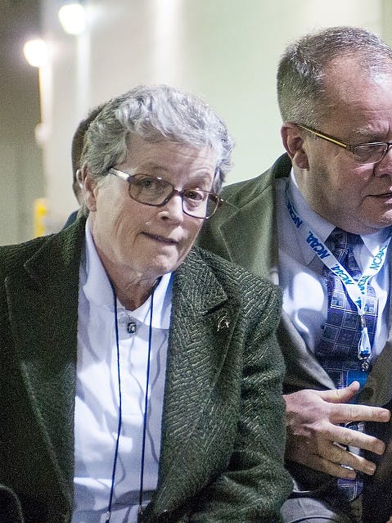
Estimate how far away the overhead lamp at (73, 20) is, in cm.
897.7
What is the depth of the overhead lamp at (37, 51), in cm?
836.7
